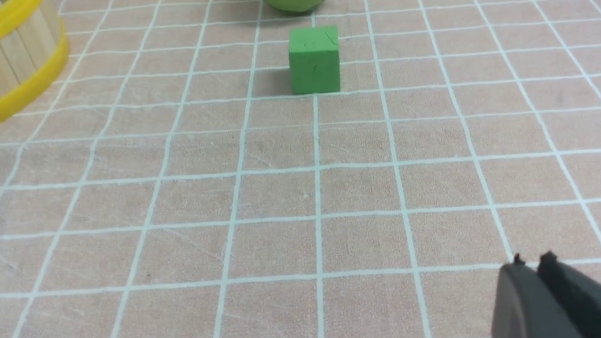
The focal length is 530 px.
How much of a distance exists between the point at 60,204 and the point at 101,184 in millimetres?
25

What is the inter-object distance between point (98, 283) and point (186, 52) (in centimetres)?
22.4

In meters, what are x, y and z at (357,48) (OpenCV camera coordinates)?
(0.046, -0.096, 0.420)

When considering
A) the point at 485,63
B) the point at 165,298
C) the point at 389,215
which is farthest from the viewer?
the point at 485,63

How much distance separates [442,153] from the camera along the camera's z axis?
32.3cm

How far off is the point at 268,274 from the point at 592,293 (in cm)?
19.4

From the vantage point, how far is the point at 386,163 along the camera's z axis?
1.057 ft

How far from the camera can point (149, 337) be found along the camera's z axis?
9.93 inches

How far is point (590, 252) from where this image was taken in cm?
26.1

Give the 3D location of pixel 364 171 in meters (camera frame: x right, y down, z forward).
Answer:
(0.039, 0.002, 0.319)

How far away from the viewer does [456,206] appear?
0.292 meters

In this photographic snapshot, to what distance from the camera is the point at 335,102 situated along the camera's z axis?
371 millimetres

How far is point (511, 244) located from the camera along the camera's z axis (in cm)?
27.0

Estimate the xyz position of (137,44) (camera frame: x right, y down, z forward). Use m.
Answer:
(-0.137, -0.105, 0.456)

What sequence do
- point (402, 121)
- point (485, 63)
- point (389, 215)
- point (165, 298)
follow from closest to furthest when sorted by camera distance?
1. point (165, 298)
2. point (389, 215)
3. point (402, 121)
4. point (485, 63)

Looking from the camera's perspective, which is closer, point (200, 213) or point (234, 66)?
point (200, 213)

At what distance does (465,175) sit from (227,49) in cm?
22.7

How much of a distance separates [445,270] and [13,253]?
0.233m

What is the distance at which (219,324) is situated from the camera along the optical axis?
253 mm

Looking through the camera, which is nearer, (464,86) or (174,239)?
(174,239)

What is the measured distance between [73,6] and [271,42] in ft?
0.705

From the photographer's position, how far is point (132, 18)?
491 mm
